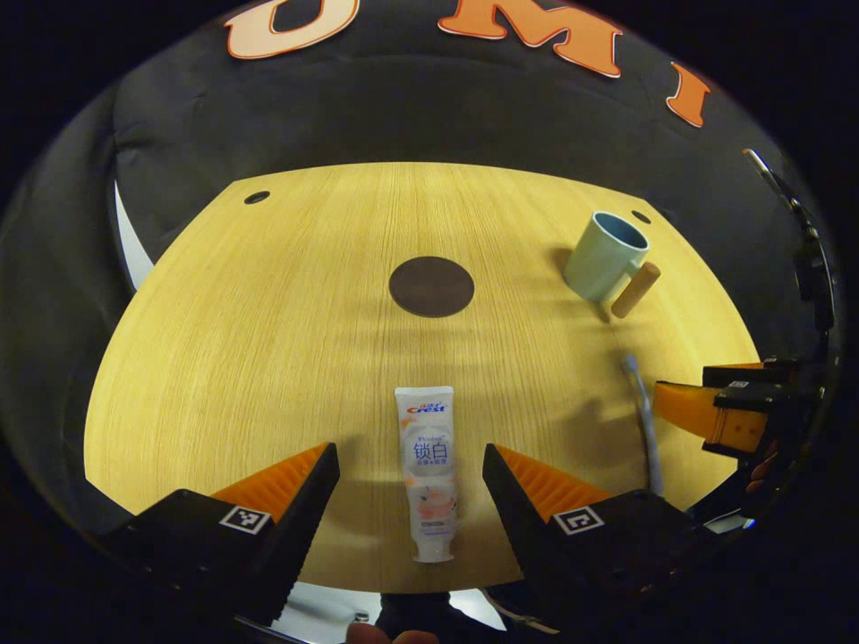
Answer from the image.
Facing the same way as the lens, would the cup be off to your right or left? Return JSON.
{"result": "right"}
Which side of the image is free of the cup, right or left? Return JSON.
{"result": "left"}
